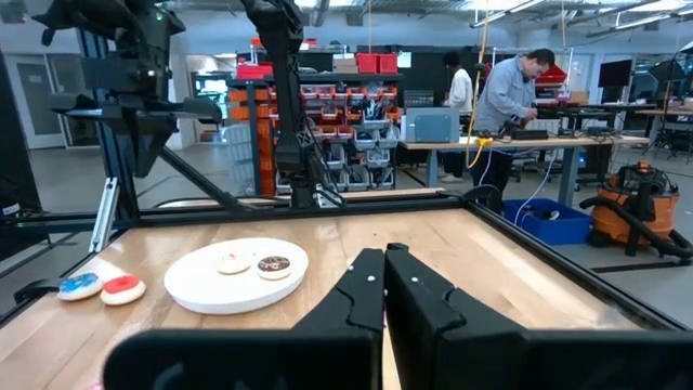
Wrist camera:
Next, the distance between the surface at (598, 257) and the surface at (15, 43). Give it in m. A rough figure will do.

Roughly 6.5m

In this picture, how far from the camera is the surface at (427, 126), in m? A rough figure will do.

Roughly 2.2m

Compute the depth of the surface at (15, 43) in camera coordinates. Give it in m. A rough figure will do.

Roughly 4.3m

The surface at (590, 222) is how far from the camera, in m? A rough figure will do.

Roughly 2.3m

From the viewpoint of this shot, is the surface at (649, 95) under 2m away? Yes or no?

No

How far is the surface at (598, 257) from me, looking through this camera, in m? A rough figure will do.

Roughly 2.1m

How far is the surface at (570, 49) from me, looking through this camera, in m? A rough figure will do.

Roughly 4.7m

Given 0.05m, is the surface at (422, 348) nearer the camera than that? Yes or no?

No

